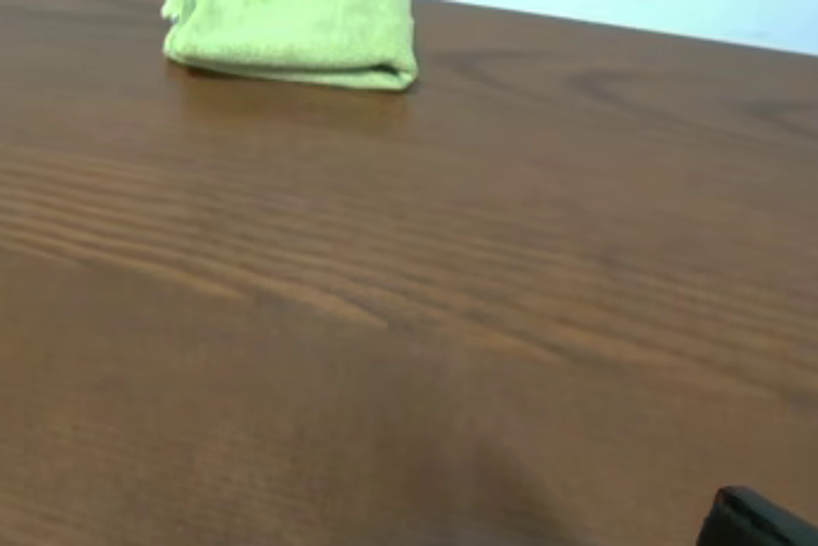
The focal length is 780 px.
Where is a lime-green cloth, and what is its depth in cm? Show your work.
Position in the image: (285, 15)
Endpoints: (166, 2), (411, 29)
Size in pixels = sqrt((411 - 166)^2 + (29 - 2)^2) = 246 px
Real size: about 15.7 cm
Depth = focal length * real size / size in pixels = 780 * 15.7 / 246 = 49.8 cm
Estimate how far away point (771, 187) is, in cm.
42.2
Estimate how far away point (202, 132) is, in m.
0.428
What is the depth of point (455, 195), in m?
0.399
